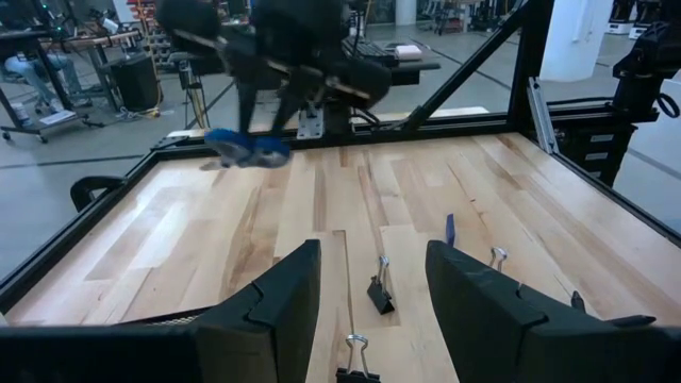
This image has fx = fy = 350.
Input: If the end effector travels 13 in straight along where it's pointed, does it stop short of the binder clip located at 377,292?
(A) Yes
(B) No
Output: (B)
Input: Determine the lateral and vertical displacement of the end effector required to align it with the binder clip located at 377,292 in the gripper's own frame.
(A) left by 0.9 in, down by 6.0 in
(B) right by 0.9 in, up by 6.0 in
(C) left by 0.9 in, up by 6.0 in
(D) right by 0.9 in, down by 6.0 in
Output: (D)
